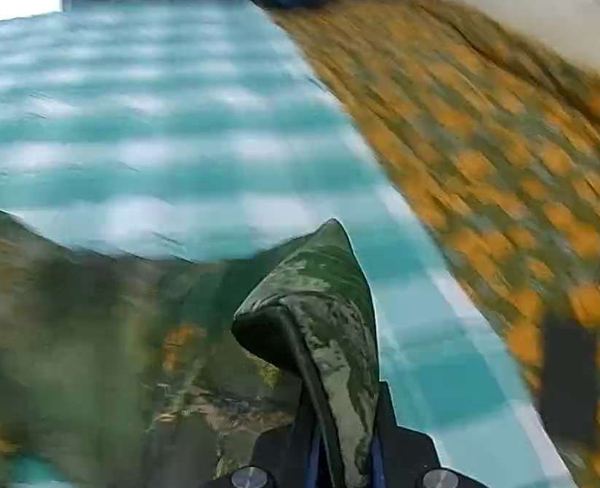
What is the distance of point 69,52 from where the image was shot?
37.84 inches

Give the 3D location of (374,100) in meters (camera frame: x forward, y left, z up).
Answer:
(0.802, -0.134, 0.269)

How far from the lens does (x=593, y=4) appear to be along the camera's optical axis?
75.9 cm

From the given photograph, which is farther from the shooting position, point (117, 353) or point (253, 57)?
point (253, 57)

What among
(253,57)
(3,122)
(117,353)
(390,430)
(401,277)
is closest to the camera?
(390,430)

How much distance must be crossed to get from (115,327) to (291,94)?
0.617 m

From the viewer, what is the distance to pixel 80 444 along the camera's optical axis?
25.5 cm

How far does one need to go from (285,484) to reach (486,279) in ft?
1.392

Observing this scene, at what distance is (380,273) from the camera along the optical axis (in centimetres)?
45.5

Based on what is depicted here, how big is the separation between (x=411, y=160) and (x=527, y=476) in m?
0.471

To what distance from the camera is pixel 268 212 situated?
0.524 meters

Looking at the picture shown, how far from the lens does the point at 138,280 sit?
38.6 centimetres

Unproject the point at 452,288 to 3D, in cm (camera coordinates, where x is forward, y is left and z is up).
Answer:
(44.2, -15.5, -4.5)

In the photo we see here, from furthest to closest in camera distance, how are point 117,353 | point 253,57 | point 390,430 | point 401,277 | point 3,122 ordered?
point 253,57 → point 3,122 → point 401,277 → point 117,353 → point 390,430

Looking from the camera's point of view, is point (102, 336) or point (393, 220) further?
point (393, 220)

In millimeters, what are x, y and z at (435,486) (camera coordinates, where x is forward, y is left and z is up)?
(73, -25, -45)

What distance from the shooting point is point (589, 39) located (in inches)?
29.64

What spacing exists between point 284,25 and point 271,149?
2.806 ft

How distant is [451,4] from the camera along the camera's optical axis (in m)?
1.145

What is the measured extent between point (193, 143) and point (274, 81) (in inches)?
12.60

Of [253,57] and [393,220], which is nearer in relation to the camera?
[393,220]

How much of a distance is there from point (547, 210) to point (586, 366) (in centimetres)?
21.2

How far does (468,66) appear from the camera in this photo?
2.589 ft
